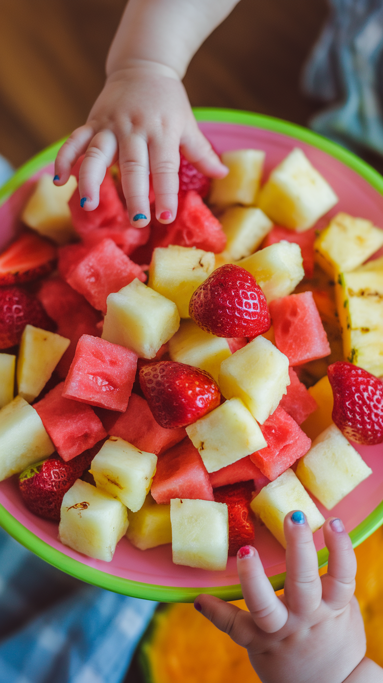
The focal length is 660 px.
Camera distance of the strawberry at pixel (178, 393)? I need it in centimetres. I'd estimate 30.3cm.
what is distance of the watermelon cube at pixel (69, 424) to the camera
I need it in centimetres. Depth: 32.6cm.
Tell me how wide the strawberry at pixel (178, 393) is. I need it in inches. Maybe 1.2in.
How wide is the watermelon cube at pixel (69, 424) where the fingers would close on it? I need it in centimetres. It measures about 3.4cm.
